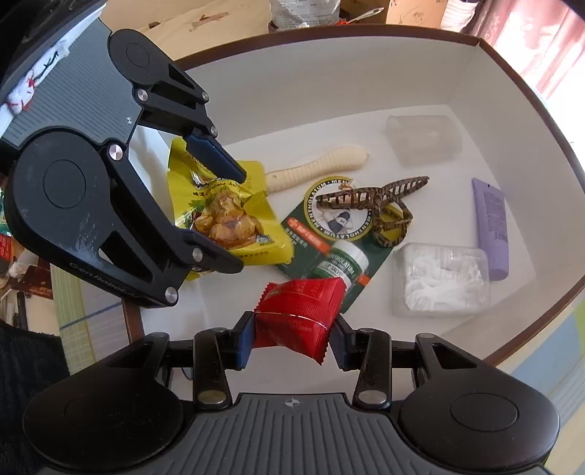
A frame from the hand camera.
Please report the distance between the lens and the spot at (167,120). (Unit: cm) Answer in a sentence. The spot at (167,120) has a depth from the camera of 12.5 cm.
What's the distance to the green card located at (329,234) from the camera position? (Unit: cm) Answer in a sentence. In camera coordinates, the green card located at (329,234) has a depth of 20.5 cm.
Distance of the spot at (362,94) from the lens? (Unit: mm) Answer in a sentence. The range from the camera to the spot at (362,94) is 227 mm.
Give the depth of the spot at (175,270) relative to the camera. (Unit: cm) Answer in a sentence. From the lens, the spot at (175,270) is about 11.0 cm away.
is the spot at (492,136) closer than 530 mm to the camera yes
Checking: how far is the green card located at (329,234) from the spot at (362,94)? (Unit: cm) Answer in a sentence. Between the green card located at (329,234) and the spot at (362,94), the distance is 14.7 cm.
